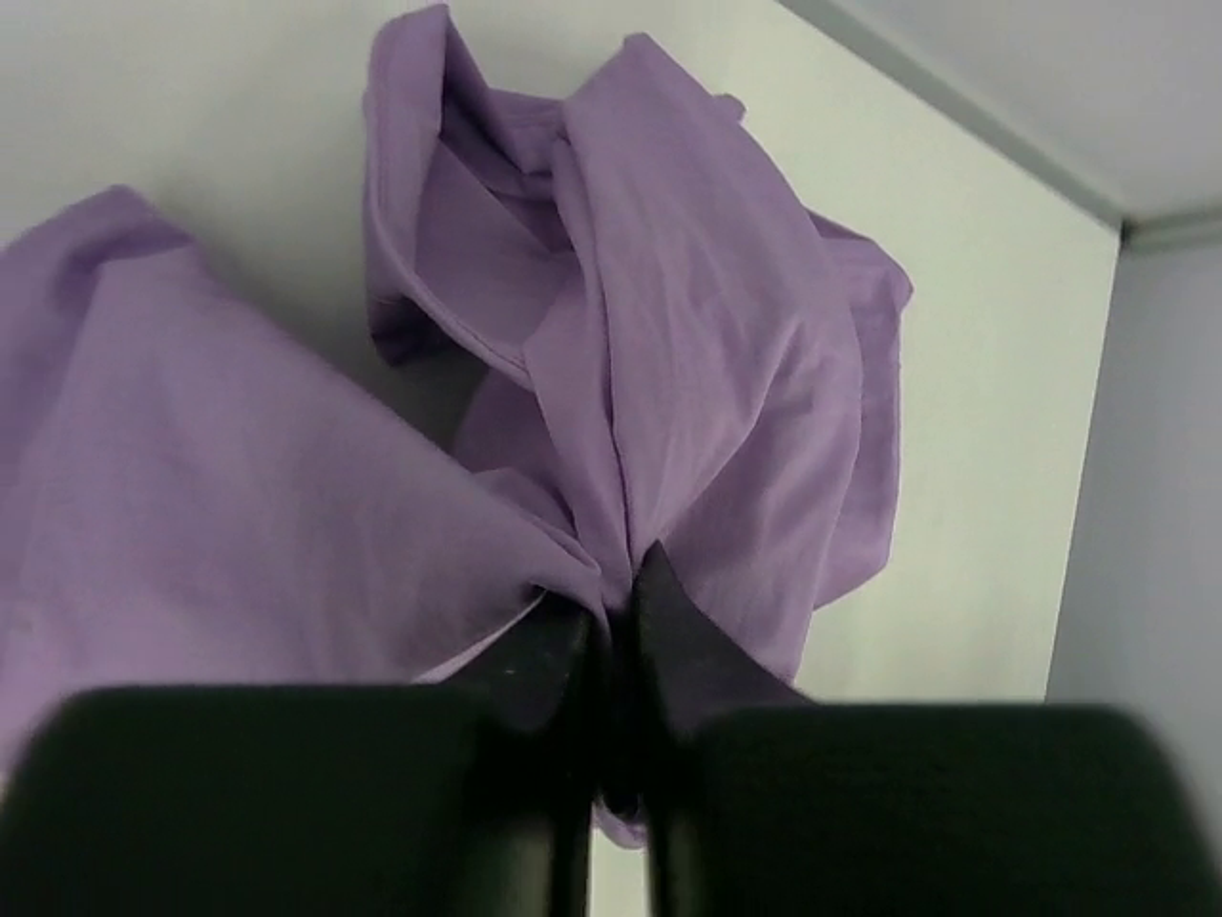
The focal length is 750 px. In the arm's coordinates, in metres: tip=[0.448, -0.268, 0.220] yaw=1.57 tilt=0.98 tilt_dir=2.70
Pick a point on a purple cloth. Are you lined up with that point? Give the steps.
Purple cloth: at (218, 514)
Going straight down, the gripper lands at: (362, 492)
Offset right in the image ≈ -0.062 m
Offset up in the image ≈ 0.002 m
Image right, in the arm's axes = (cos(yaw), sin(yaw)) = (cos(1.57), sin(1.57)) = (0.001, 1.000)
Image up, in the arm's axes = (-sin(yaw), cos(yaw)) = (-1.000, 0.001)
Move = offset right × image right + offset up × image up = -0.062 × (0.001, 1.000) + 0.002 × (-1.000, 0.001) = (-0.002, -0.062) m
New position = tip + move = (0.448, -0.268) + (-0.002, -0.062) = (0.446, -0.330) m
Distance to move = √((-0.002)² + (-0.062)²) = 0.062 m
Lined up (within 0.02 m)? 0.062 ≥ 0.02, so no
